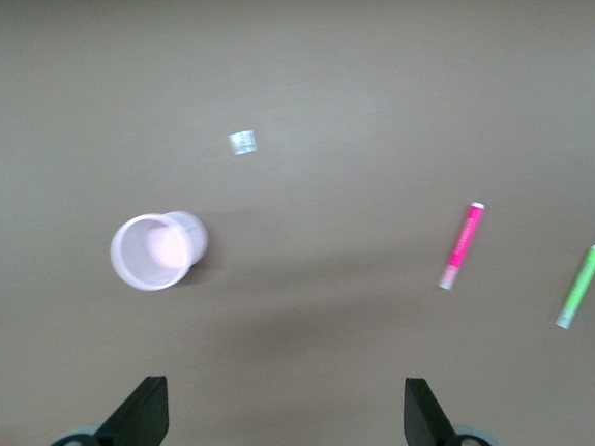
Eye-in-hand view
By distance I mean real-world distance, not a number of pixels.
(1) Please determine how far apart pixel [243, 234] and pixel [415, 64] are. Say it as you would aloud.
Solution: three hundred thirty-five millimetres
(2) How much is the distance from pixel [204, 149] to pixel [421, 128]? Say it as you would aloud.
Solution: three hundred four millimetres
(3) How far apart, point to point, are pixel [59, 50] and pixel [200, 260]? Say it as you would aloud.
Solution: three hundred thirty-five millimetres
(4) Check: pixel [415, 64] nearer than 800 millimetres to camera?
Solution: yes
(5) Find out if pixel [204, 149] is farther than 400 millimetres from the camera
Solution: yes
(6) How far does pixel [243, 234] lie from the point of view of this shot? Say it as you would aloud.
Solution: five hundred seventy-three millimetres
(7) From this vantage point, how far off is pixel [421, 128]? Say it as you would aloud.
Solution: five hundred fifty-nine millimetres
